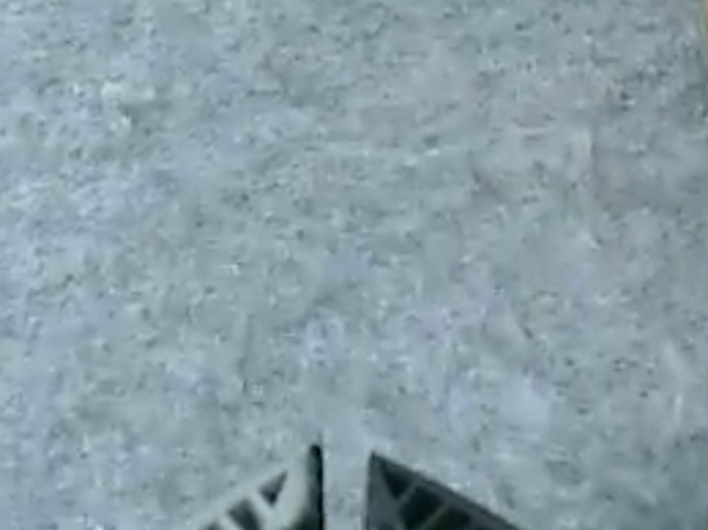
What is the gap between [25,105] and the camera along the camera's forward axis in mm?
299

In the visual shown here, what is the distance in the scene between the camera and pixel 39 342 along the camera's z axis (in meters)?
0.258

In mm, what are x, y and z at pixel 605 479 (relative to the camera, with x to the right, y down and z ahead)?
(44, 37, 212)

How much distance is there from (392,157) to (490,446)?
0.239 ft

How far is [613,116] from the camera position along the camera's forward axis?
0.259 meters

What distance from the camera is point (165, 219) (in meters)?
0.269

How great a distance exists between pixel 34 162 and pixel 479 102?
0.102 metres

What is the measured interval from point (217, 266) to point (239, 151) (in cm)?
3.0

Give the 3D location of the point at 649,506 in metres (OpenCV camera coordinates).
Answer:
(0.051, 0.041, 0.208)

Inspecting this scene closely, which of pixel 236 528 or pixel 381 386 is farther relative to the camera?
pixel 381 386

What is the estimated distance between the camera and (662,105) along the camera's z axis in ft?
0.851

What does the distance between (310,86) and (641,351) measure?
0.336ft

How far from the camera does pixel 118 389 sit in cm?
24.8

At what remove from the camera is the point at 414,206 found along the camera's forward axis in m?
0.255

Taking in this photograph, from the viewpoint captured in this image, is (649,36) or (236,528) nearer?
(236,528)

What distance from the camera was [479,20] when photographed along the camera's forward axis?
28.3 cm

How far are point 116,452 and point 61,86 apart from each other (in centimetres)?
10.1

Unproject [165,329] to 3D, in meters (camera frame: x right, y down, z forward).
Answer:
(-0.038, 0.013, 0.253)

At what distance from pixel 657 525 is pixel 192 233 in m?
0.116

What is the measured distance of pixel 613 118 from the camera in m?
0.258
